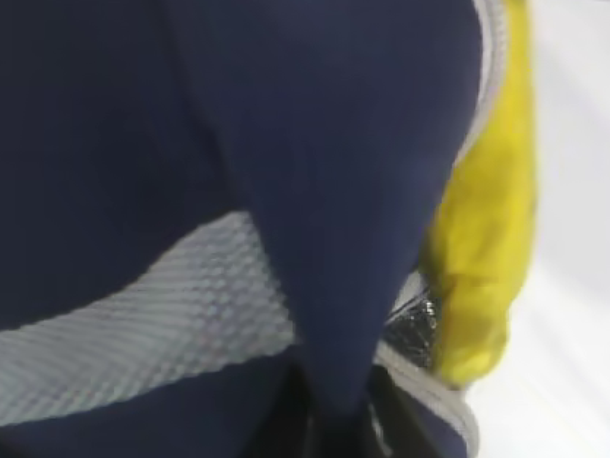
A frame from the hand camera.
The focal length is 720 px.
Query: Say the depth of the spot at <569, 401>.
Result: 0.415 m
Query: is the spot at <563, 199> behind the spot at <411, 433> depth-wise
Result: Yes
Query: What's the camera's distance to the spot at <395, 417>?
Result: 0.096 m
